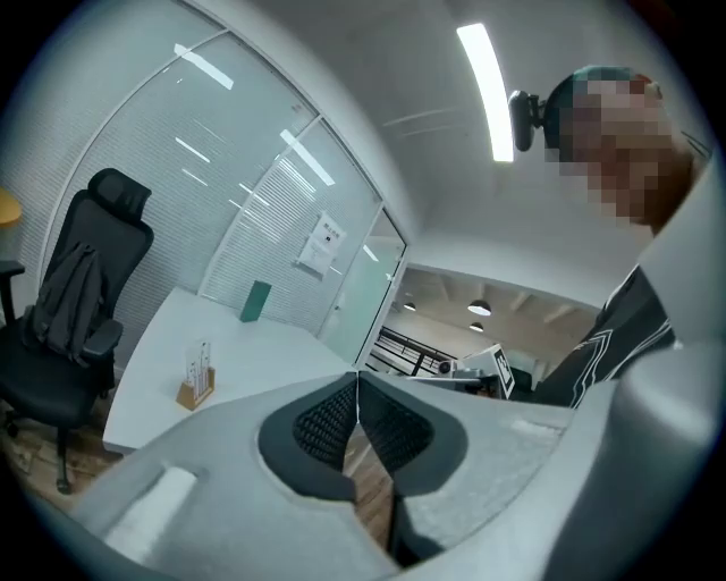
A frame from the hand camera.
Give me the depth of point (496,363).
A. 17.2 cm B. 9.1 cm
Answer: A.
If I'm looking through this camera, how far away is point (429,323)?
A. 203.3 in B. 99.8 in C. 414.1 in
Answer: A.
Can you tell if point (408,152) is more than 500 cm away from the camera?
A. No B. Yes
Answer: A.
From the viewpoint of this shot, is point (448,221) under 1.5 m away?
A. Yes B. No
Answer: B.
